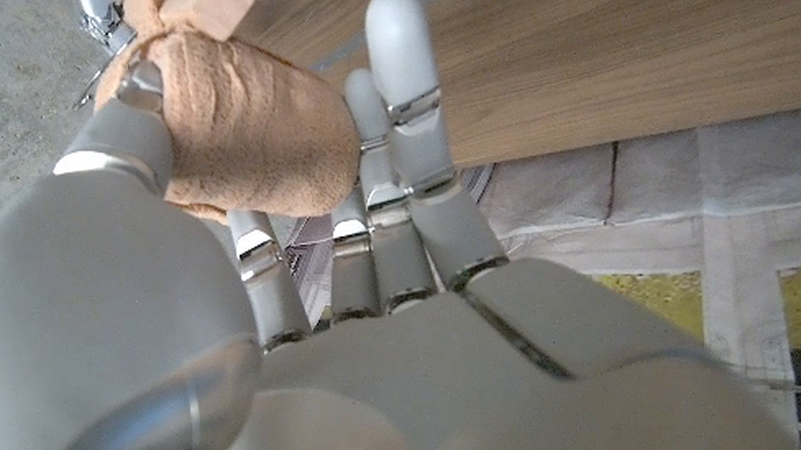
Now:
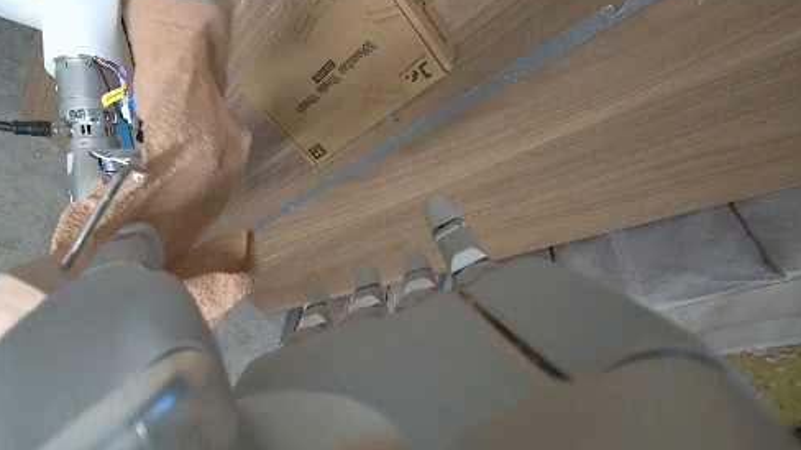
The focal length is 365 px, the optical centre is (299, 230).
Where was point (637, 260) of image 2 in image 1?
[726, 159]
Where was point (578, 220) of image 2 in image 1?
[662, 107]
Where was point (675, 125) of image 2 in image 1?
out of view
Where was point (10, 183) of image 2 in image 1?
[30, 5]
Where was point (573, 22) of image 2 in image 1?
out of view
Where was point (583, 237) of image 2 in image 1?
[662, 131]
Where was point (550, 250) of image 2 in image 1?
[614, 146]
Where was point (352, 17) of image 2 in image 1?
out of view
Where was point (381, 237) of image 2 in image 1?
hidden
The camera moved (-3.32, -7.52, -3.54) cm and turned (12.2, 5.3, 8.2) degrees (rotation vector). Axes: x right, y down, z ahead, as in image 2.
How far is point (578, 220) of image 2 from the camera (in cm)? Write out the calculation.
Same point in image 1: (662, 107)
Lens distortion: small, but non-square pixels can throw off triangulation
Depth by eye ≈ 50.3 cm
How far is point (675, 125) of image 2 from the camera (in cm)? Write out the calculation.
Same point in image 1: out of view, so can't triangulate
Depth by eye ≈ 38.6 cm
